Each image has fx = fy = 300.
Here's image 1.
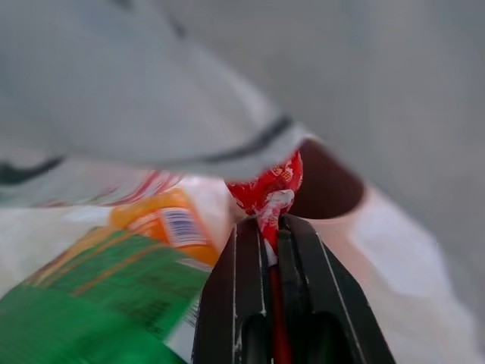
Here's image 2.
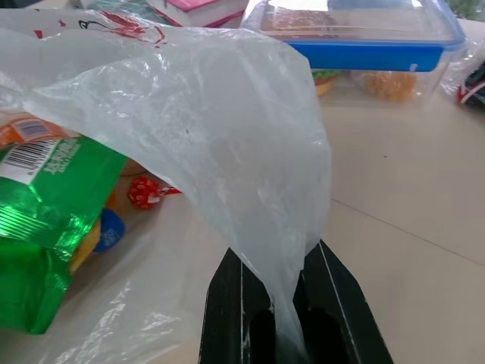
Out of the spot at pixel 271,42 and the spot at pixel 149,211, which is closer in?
spot at pixel 271,42
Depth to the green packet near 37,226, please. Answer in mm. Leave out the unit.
147
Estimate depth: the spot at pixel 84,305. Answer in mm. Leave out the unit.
167
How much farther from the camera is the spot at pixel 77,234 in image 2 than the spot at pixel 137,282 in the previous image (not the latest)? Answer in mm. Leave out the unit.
41
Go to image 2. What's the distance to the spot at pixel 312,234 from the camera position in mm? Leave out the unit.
72
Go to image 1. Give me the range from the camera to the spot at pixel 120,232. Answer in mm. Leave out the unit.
157
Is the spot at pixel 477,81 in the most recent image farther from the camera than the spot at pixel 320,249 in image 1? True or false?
true
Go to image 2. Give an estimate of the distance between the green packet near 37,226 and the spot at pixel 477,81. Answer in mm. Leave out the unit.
346
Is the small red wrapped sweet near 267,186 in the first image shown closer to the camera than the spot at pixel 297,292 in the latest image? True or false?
false
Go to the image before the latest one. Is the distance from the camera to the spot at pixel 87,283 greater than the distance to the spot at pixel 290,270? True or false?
true
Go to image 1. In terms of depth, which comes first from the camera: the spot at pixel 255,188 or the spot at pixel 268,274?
spot at pixel 268,274
